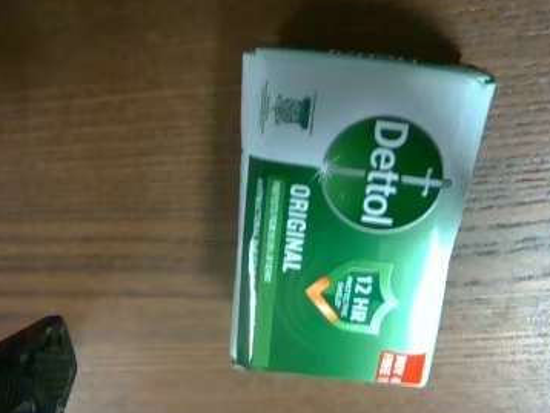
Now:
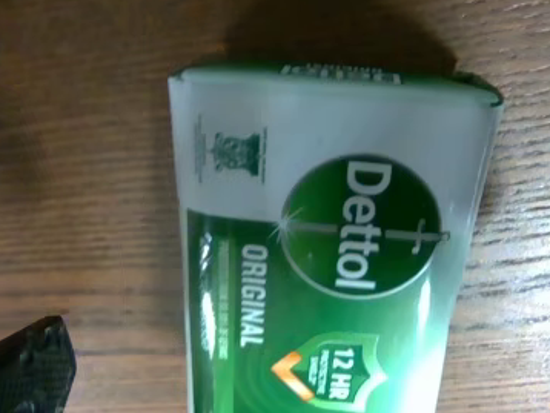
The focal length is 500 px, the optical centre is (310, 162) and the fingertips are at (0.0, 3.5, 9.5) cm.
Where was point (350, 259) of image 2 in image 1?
[374, 199]
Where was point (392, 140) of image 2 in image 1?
[410, 106]
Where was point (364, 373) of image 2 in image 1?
[380, 299]
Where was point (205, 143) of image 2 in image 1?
[268, 102]
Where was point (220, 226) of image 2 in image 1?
[275, 168]
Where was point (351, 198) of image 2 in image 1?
[377, 149]
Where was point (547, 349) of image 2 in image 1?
[532, 305]
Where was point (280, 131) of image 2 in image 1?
[326, 95]
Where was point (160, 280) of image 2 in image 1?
[210, 231]
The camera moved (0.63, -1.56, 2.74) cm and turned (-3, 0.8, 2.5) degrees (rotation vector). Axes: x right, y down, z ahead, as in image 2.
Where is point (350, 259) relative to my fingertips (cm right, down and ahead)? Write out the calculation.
Match in image 1: (374, 199)
Lens distortion: small
Corrected for the turn = (374, 199) rotated by (3, -0.8, -2.5) degrees = (368, 170)
Parallax in y = 170 - 259 = -89 px
Pixels from centre = 170 - 162 = 8 px
Depth = (focal length * move down - pixels from centre * move ahead) / parallax = (500 * (-1.56) - 8 * 2.74) / (-89) = (-780 - 21.92) / (-89) = -801.92 / (-89) = 9.0 cm
Right of the camera = (x - centre x) * depth / focal length = (350 - 310) * 9.0 / 500 = 0.7 cm
Down from the camera = (y - centre y) * depth / focal length = (259 - 162) * 9.0 / 500 = 1.7 cm
From the fingertips = (right, down, depth) - fingertips = (0.7, 1.7, 9.0) - (0.0, 3.5, 9.5) = (0.7, -1.8, -0.5) cm
Is that point where the fingertips would close? maybe
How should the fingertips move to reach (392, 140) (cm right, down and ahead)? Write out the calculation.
Match in image 1: (410, 106)
Lens distortion: small
Corrected for the turn = (410, 106) rotated by (3, -0.8, -2.5) degrees = (400, 75)
Parallax in y = 75 - 140 = -65 px
Pixels from centre = 75 - 162 = -87 px
Depth = (focal length * move down - pixels from centre * move ahead) / parallax = (500 * (-1.56) - (-87) * 2.74) / (-65) = (-780 - (-238.38)) / (-65) = -541.62 / (-65) = 8.3 cm
Right of the camera = (x - centre x) * depth / focal length = (392 - 310) * 8.3 / 500 = 1.4 cm
Down from the camera = (y - centre y) * depth / focal length = (140 - 162) * 8.3 / 500 = -0.4 cm
From the fingertips = (right, down, depth) - fingertips = (1.4, -0.4, 8.3) - (0.0, 3.5, 9.5) = (1.4, -3.9, -1.2) cm
Is that point where the fingertips would close? no
